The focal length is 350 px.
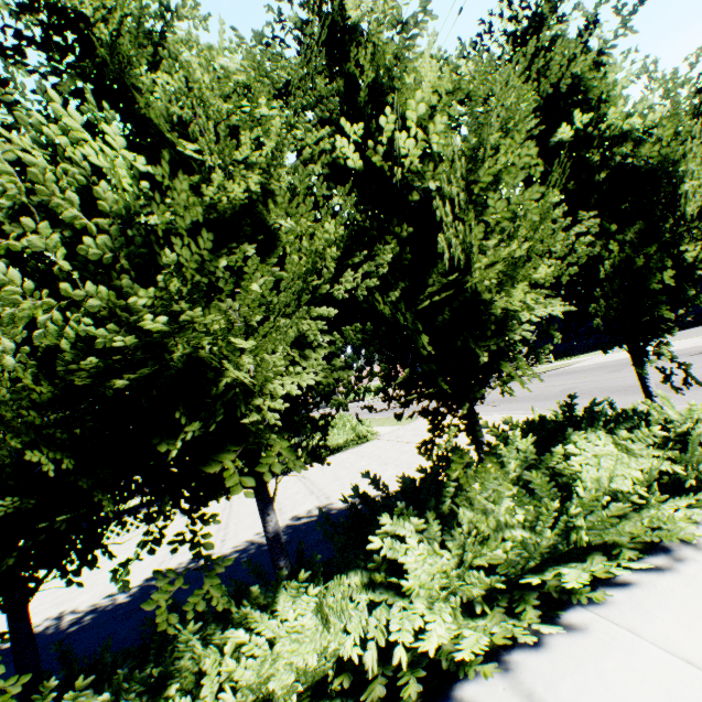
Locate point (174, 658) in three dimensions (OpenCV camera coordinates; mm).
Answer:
(-1488, 2594, 2969)

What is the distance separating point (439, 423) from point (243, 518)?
28.6ft

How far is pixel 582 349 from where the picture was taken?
30.3 m

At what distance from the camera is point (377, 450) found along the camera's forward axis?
13.9 m

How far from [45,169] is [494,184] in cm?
390

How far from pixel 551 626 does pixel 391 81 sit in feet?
17.4

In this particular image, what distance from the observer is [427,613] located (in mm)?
2948

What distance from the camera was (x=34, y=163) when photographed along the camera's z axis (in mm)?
1751

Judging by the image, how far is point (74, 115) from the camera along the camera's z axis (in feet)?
7.17

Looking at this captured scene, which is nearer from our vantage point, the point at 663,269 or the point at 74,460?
the point at 74,460

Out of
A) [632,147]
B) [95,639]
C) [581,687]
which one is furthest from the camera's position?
[95,639]

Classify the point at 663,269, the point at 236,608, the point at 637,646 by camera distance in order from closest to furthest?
the point at 637,646, the point at 236,608, the point at 663,269

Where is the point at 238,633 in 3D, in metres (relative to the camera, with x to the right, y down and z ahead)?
(-0.90, 2.24, 2.80)

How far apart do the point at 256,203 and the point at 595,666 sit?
4.50m

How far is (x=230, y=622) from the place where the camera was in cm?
327

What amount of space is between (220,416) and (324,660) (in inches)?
83.0

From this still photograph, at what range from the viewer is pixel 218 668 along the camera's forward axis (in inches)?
105

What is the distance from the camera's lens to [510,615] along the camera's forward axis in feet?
10.1

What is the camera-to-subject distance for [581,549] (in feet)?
11.4

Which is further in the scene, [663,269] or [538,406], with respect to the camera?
[538,406]

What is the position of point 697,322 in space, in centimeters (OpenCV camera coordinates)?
(2263, -186, 2306)

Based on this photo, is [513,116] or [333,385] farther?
[513,116]

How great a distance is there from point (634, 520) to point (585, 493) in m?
0.96
